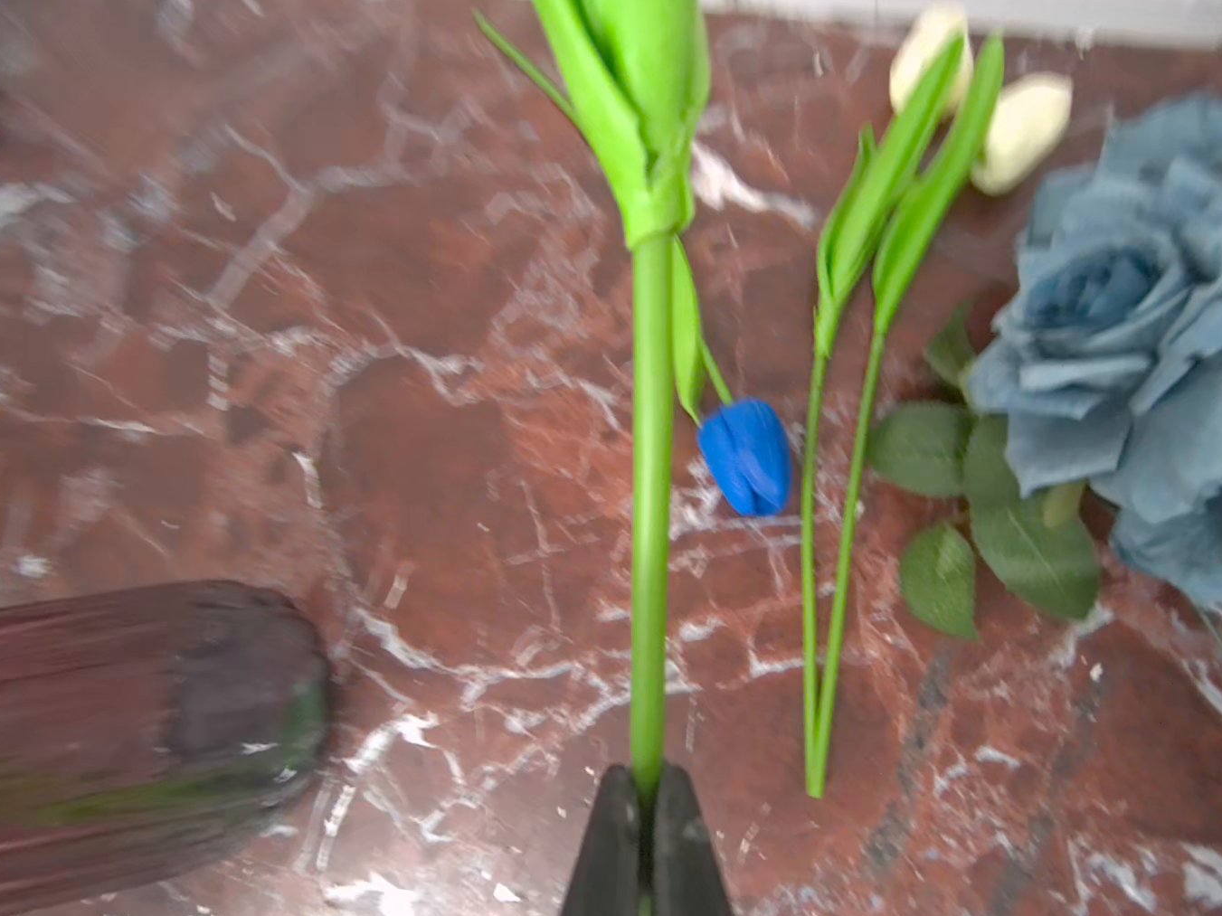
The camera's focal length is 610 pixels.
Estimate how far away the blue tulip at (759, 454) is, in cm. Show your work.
True size: about 3.4 cm
Edge pixels: (710, 473), (788, 443)
Apparent size = sqrt((788 - 710)^2 + (473 - 443)^2) = 84 px
Depth = focal length * true size / apparent size = 610 * 3.4 / 84 = 24.7 cm
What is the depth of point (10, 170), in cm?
38.4
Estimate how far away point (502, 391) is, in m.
0.298
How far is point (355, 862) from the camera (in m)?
0.258
